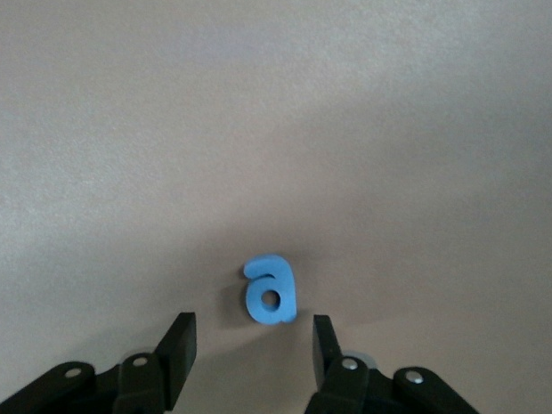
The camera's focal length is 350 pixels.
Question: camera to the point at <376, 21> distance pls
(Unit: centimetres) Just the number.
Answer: 15.5

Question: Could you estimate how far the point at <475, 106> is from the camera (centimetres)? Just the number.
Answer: 16.2

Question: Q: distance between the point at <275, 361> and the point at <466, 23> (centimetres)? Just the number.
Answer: 18.6

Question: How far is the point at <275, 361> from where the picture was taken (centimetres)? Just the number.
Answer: 17.9

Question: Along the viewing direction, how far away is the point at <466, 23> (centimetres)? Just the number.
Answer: 15.6

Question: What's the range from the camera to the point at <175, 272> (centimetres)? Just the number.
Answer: 17.0

